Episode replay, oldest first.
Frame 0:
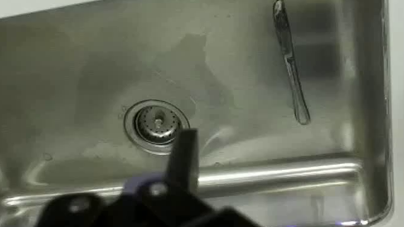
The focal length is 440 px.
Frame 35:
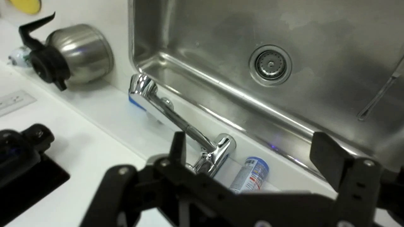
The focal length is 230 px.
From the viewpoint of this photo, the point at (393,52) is 18.7 inches away.
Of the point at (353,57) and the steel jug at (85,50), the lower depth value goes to the point at (353,57).
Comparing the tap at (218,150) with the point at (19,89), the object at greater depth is the point at (19,89).
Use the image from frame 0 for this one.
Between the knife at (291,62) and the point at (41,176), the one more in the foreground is the knife at (291,62).
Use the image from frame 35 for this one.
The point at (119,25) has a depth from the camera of 25.9 inches.
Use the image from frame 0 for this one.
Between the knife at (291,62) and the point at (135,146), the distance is 13.1 inches.
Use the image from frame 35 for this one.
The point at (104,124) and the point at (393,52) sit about 28.7 inches from each other.
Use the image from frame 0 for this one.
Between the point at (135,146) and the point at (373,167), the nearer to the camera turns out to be the point at (373,167).
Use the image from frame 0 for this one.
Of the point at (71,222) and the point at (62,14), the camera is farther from the point at (62,14).
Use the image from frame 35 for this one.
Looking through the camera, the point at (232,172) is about 24.8 inches away.
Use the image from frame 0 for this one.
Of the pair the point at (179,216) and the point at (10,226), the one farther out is the point at (10,226).
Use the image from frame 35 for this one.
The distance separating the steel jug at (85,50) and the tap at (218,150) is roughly 19.1 inches.
